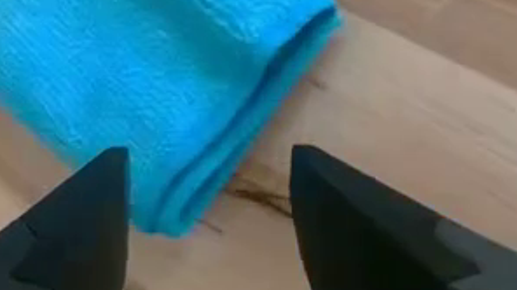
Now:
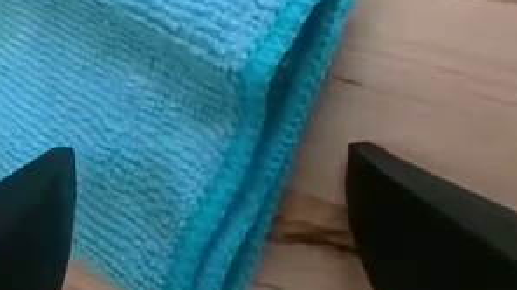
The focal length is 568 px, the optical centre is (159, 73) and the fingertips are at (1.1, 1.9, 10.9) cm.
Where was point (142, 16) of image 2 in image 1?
out of view
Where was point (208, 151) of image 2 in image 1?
[204, 99]
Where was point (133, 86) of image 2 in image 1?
[156, 38]
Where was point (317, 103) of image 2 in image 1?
[290, 95]
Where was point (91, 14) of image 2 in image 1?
out of view
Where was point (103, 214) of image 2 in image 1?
[102, 128]
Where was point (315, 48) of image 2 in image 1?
[303, 48]
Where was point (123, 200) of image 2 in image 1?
[121, 120]
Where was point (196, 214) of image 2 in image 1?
[180, 144]
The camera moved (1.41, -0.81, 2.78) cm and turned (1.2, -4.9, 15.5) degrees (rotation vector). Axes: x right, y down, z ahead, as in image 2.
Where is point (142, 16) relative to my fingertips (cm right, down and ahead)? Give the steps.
Match in image 1: out of view, so can't triangulate
Depth by eye ~ 11.3 cm
Right of the camera = (x - centre x) * depth / focal length = (142 - 159) * 11.3 / 568 = -0.3 cm
Down from the camera = (y - centre y) * depth / focal length = (16 - 73) * 11.3 / 568 = -1.1 cm
From the fingertips = (right, down, depth) - fingertips = (-0.3, -1.1, 11.3) - (1.1, 1.9, 10.9) = (-1.4, -3.0, 0.4) cm
Is that point where the fingertips would close? no
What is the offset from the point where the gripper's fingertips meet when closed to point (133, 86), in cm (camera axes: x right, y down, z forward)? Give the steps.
Match in image 1: (156, 38)
Lens distortion: small
Without the rotation = (156, 38) rotated by (-1.2, 4.9, -15.5) degrees = (196, 45)
Parallax in x = 196 - 133 = 63 px
Pixels from centre = 196 - 159 = 37 px
Depth = (focal length * move right - pixels from centre * move ahead) / parallax = (568 * 1.41 - 37 * 2.78) / 63 = (800.88 - 102.86) / 63 = 698.02 / 63 = 11.1 cm
Right of the camera = (x - centre x) * depth / focal length = (133 - 159) * 11.1 / 568 = -0.5 cm
Down from the camera = (y - centre y) * depth / focal length = (86 - 73) * 11.1 / 568 = 0.3 cm
From the fingertips = (right, down, depth) - fingertips = (-0.5, 0.3, 11.1) - (1.1, 1.9, 10.9) = (-1.6, -1.6, 0.2) cm
Is that point where the fingertips would close? maybe
